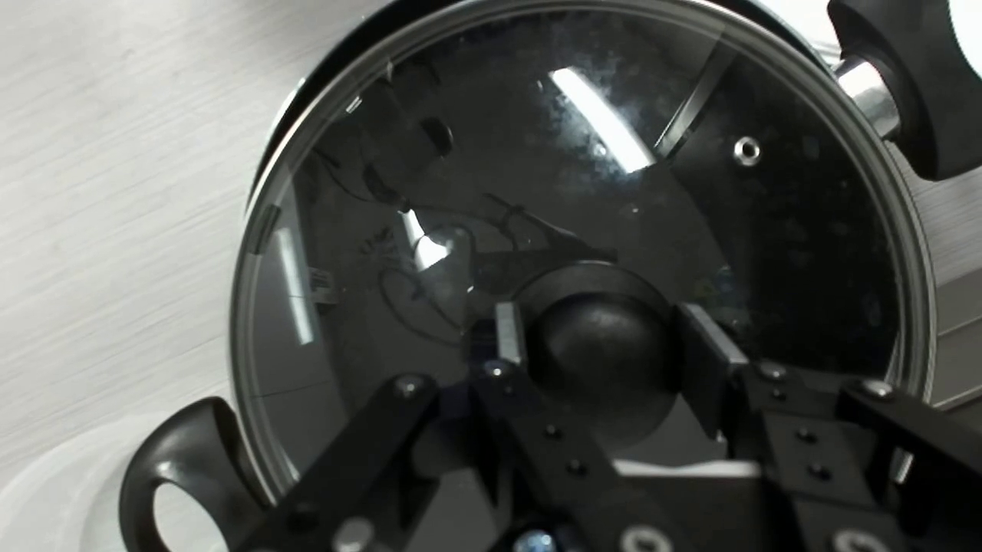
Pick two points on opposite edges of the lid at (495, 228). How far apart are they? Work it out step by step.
True size ≈ 23.2 cm
Endpoints: (238, 270), (892, 165)
Apparent size = √((892 - 238)² + (270 - 165)²) = 662 px
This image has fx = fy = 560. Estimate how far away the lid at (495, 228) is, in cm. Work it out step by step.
Distance from the camera = focal length · true size / apparent size = 560 · 23.2 / 662 = 19.6 cm
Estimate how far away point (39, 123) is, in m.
0.303
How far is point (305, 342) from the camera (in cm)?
20.5
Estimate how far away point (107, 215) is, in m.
0.308
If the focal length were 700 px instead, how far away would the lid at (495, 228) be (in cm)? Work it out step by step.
Distance from the camera = focal length · true size / apparent size = 700 · 23.2 / 662 = 24.5 cm
